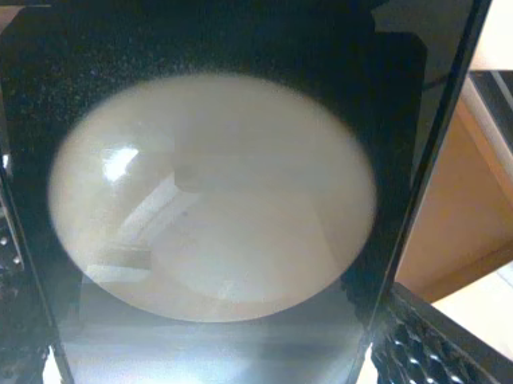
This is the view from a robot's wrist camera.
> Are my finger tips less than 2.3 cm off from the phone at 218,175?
No.
